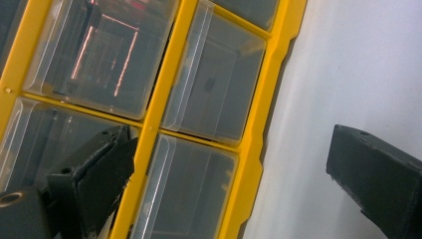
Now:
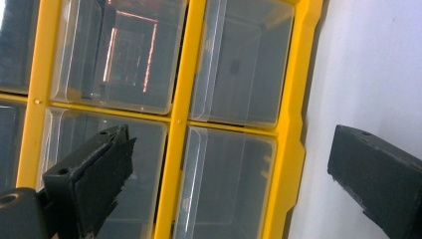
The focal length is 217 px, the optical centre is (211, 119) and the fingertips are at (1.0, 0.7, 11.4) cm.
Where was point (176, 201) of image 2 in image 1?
[137, 205]
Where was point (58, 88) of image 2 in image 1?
[34, 80]
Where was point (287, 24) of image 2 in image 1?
[258, 55]
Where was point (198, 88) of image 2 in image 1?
[173, 99]
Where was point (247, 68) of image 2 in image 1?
[220, 87]
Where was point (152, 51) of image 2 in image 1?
[129, 57]
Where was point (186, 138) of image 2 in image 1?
[155, 145]
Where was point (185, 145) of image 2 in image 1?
[153, 152]
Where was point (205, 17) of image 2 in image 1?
[188, 36]
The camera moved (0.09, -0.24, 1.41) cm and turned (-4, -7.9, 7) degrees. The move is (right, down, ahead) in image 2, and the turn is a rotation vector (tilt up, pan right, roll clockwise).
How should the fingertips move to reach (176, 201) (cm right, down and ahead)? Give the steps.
In image 1: (137, 205)
Lens distortion: small
Without the rotation = (137, 205) rotated by (4, 7.9, -7) degrees = (180, 192)
Parallax in y = 192 − 201 = -9 px, too small to triangulate
Depth by eye ≈ 17.1 cm
Right of the camera = (x − centre x) × depth / focal length = (176 − 211) × 17.1 / 217 = -2.8 cm
Down from the camera = (y − centre y) × depth / focal length = (201 − 119) × 17.1 / 217 = 6.5 cm
Offset = (right, down, depth) − fingertips = (-2.8, 6.5, 17.1) − (1.0, 0.7, 11.4) = (-3.8, 5.8, 5.7) cm
Between the fingers? no
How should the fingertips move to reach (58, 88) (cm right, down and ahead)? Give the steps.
In image 1: (34, 80)
Lens distortion: small
Without the rotation = (34, 80) rotated by (4, 7.9, -7) degrees = (74, 87)
Parallax in x = 74 − 58 = 16 px
Pixels from centre = 74 − 211 = -137 px
Depth = (focal length × move right − pixels from centre × move ahead) / parallax = (217 × 0.09 − (-137) × 1.41) / 16 = (19.53 − (-193.17)) / 16 = 212.7 / 16 = 13.3 cm
Right of the camera = (x − centre x) × depth / focal length = (58 − 211) × 13.3 / 217 = -9.4 cm
Down from the camera = (y − centre y) × depth / focal length = (88 − 119) × 13.3 / 217 = -1.9 cm
Offset = (right, down, depth) − fingertips = (-9.4, -1.9, 13.3) − (1.0, 0.7, 11.4) = (-10.4, -2.6, 1.9) cm
Between the fingers? no
